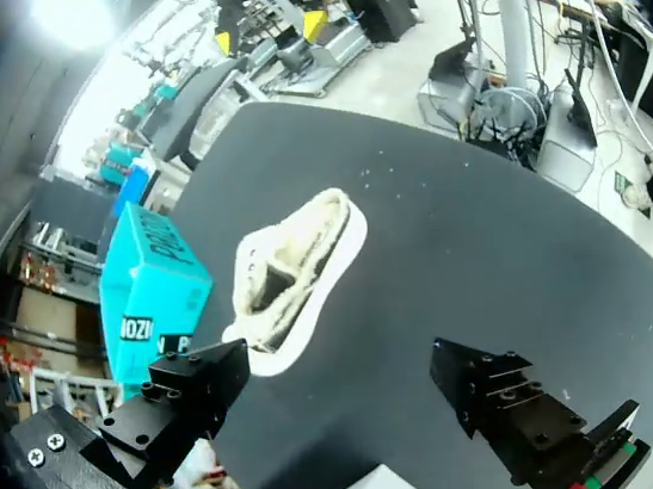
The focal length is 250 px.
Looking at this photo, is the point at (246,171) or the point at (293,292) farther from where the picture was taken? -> the point at (246,171)
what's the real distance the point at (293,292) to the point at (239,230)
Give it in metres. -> 0.27 m
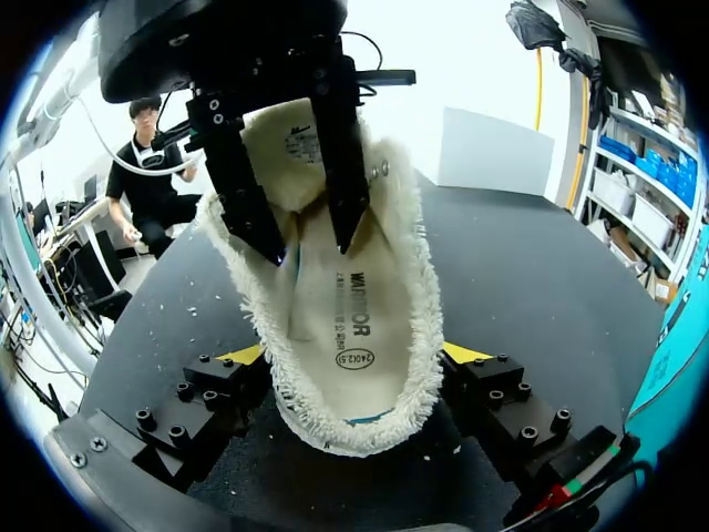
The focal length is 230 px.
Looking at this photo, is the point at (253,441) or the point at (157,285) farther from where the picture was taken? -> the point at (157,285)
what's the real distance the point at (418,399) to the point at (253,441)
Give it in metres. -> 0.08 m
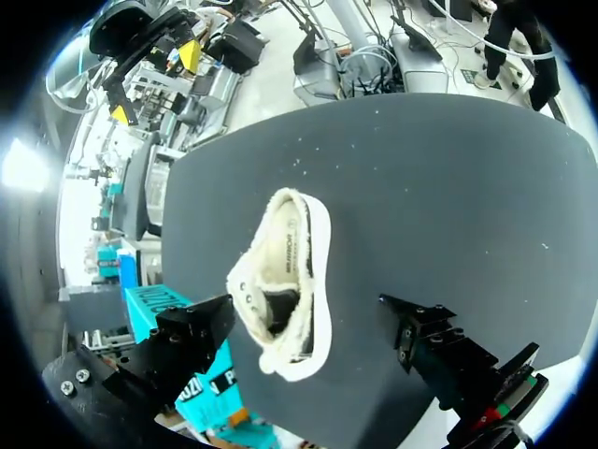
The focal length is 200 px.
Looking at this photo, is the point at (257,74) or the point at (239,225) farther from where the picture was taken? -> the point at (257,74)
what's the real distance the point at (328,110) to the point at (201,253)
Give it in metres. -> 0.39 m
